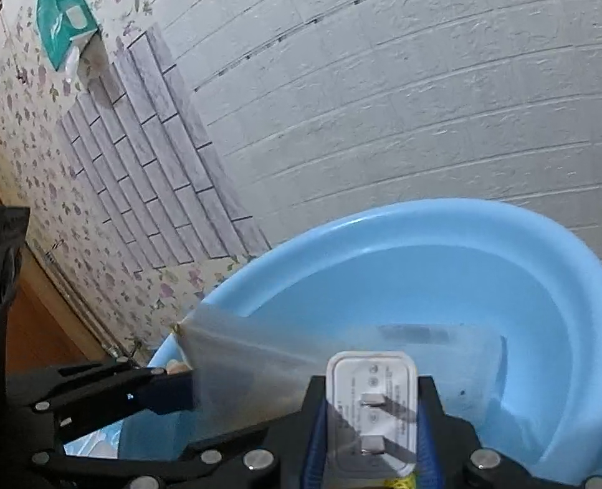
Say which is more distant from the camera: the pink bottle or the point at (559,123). not in the image
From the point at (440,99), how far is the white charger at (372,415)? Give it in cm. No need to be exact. roughly 55 centimeters
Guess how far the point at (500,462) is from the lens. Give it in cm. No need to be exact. roughly 6 centimeters
